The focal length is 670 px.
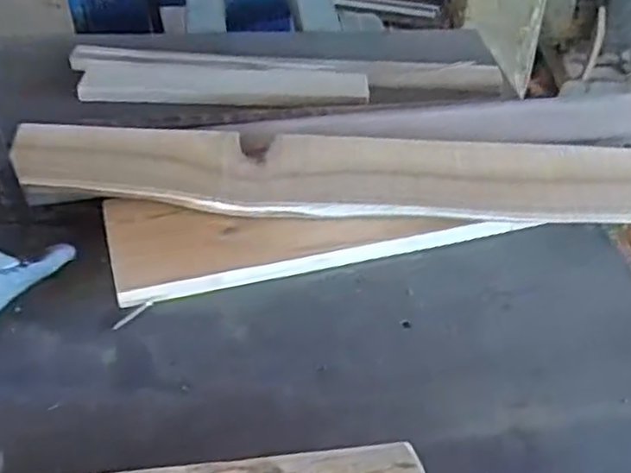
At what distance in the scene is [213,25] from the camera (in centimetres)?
84.0

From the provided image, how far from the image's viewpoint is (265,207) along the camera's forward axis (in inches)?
19.61

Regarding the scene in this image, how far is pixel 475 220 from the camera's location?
1.649ft

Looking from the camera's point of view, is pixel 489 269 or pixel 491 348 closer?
pixel 491 348

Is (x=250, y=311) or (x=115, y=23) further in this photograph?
(x=115, y=23)

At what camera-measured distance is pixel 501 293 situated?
47.5 centimetres

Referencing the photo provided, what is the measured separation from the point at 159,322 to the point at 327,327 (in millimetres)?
111

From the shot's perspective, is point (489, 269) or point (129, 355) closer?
point (129, 355)

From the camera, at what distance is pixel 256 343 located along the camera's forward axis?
43.6 cm

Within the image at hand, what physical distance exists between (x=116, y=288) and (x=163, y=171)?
0.100m

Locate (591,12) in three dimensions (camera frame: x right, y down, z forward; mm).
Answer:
(596, -484, 1409)

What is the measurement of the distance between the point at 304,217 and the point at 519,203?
16.6 centimetres

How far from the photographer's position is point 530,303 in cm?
47.0

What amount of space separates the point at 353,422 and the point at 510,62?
109.3cm

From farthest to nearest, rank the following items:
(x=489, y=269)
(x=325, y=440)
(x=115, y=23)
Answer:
(x=115, y=23) > (x=489, y=269) > (x=325, y=440)

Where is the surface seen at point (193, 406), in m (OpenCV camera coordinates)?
(-0.071, 0.100, 0.397)

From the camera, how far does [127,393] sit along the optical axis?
16.03 inches

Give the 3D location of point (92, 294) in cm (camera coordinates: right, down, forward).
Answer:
(-14.9, 3.9, 45.7)

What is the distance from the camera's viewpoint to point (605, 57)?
1.467m

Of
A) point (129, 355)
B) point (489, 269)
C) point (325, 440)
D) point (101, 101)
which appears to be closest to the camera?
point (325, 440)

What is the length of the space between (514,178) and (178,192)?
0.258 meters

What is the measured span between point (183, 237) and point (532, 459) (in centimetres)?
27.4

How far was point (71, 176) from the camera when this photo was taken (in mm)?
502
